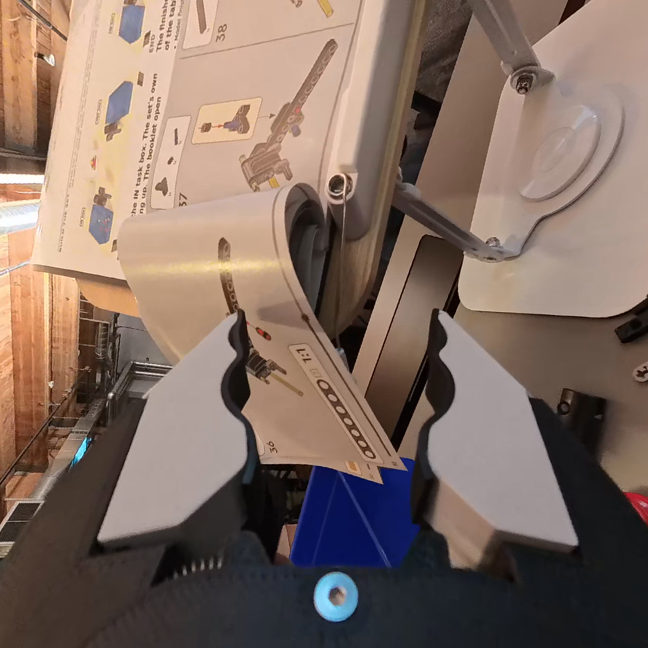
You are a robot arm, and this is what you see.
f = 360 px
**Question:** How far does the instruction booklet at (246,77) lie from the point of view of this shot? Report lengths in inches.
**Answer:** The depth is 7.8 in.

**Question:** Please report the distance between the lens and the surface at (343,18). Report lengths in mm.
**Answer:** I'd say 175 mm.

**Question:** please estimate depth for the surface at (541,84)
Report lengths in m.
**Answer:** The surface at (541,84) sits about 0.285 m away.

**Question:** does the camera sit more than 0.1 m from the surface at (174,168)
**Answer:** yes

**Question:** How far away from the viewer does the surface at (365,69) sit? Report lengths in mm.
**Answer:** 154 mm.

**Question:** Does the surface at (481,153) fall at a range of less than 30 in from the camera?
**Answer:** yes

